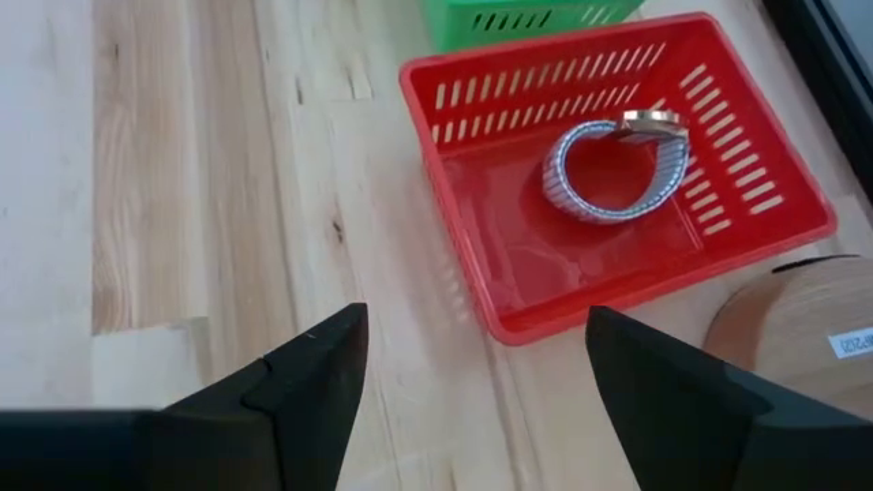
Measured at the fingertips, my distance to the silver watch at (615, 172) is 160 mm.
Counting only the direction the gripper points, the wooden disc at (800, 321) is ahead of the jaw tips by 70 mm.
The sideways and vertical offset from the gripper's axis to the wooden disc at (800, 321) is 144 mm right and 40 mm down.
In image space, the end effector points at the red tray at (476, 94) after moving up.
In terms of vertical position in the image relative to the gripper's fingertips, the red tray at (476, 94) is further up.
